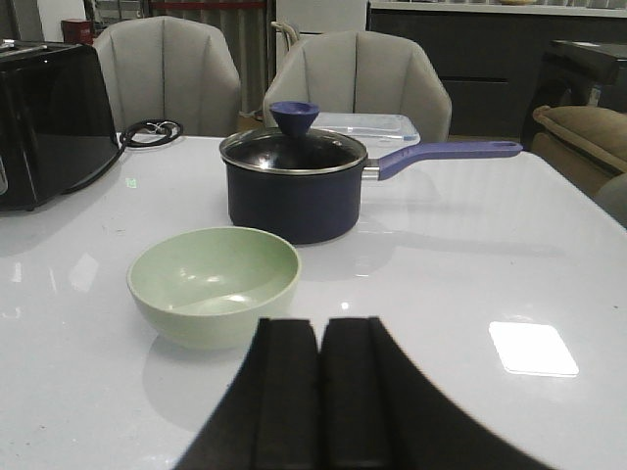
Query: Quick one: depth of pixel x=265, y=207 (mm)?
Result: Maybe 524 mm.
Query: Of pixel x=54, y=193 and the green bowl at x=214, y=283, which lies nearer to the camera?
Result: The green bowl at x=214, y=283, I think.
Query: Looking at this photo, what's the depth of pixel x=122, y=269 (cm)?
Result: About 49 cm from the camera.
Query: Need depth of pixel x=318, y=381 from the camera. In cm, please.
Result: Maybe 9 cm.
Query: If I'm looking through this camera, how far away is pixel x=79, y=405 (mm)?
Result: Close to 331 mm.
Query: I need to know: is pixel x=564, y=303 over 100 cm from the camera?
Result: no
